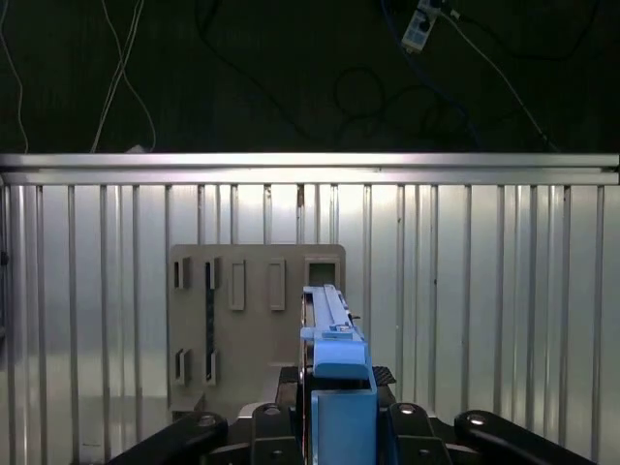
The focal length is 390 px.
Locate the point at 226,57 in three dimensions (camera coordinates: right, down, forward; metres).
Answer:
(-0.271, -0.596, 1.273)

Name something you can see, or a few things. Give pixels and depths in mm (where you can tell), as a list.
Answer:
- disk (307,363)
- counter (484,292): 458 mm
- grey fixture plate (243,321): 454 mm

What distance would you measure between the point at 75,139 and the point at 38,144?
129 mm

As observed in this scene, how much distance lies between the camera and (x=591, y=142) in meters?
1.26

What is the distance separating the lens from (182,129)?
1.28m

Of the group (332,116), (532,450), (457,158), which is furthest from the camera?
(332,116)

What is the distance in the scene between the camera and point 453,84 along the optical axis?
1.26 metres

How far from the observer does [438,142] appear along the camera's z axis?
1264mm

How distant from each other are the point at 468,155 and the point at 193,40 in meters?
1.15

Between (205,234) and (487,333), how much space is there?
35.8cm

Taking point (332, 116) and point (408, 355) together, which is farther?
point (332, 116)

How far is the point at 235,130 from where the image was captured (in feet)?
4.19

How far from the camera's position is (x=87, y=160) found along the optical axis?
459mm

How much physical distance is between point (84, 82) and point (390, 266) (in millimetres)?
1319

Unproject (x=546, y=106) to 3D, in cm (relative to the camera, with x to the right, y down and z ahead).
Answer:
(79.1, -43.2, 125.8)

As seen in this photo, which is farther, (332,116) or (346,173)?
(332,116)

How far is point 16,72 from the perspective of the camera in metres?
1.30

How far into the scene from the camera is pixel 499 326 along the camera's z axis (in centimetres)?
45.8
